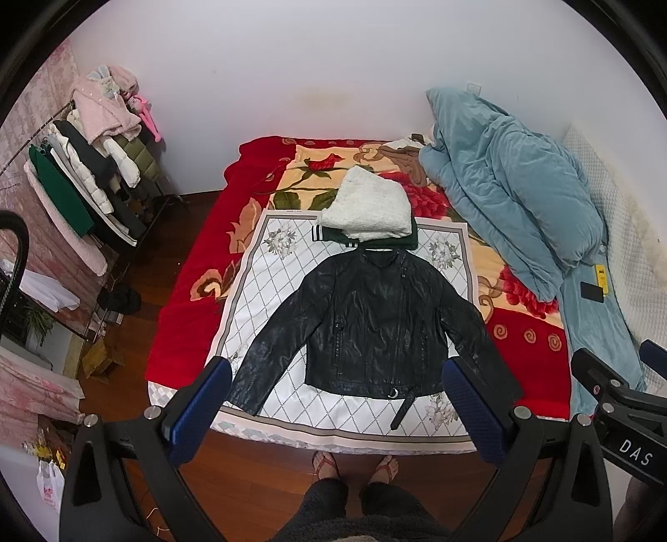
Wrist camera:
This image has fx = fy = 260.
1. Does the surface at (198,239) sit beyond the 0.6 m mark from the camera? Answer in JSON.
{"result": true}
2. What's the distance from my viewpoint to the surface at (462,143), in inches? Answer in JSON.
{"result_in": 33.1}
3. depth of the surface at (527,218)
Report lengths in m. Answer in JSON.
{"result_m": 0.684}
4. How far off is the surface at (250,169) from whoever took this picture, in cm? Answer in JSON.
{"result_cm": 114.4}
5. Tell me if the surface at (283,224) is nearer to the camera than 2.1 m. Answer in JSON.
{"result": true}
